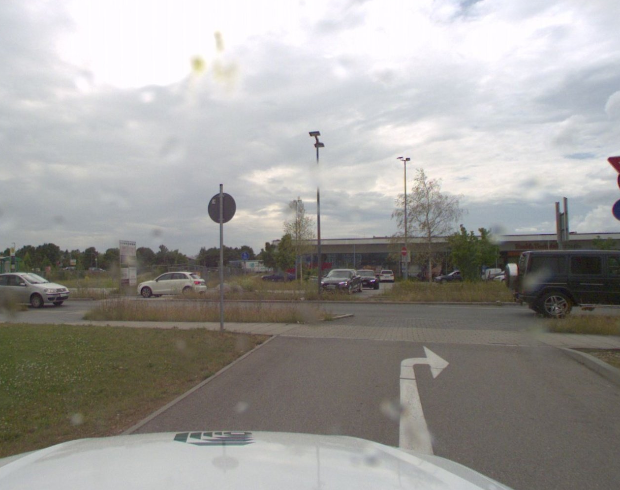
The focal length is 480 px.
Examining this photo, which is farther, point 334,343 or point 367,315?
point 367,315

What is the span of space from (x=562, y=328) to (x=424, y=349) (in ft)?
15.6

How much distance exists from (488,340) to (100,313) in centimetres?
1050

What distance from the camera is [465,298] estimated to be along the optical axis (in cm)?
2018

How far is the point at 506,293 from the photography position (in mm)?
16930

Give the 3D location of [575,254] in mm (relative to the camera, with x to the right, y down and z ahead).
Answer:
(7266, 289, 15663)

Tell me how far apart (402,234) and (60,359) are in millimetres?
29361

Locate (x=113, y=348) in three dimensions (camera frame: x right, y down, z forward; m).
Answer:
(-3.25, 1.69, 7.36)

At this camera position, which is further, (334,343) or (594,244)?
(594,244)

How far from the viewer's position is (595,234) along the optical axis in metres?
72.9

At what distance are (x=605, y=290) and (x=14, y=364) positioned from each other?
1536cm

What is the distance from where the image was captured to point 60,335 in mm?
8298

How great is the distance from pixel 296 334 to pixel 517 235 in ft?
229

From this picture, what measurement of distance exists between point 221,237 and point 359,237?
66768mm

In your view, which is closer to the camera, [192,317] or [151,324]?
[151,324]

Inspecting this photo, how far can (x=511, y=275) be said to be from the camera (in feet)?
53.2

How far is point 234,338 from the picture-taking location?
8.86 metres

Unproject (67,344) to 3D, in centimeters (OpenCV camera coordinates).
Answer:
(-416, 169, 746)

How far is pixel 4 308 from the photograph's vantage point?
1535 cm

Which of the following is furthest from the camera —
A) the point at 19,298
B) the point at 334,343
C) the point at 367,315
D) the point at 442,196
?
the point at 442,196

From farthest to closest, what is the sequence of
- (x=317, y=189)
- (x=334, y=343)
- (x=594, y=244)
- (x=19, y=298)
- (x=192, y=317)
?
1. (x=594, y=244)
2. (x=317, y=189)
3. (x=19, y=298)
4. (x=192, y=317)
5. (x=334, y=343)

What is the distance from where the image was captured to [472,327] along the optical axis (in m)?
12.4

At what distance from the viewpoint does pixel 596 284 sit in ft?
50.8
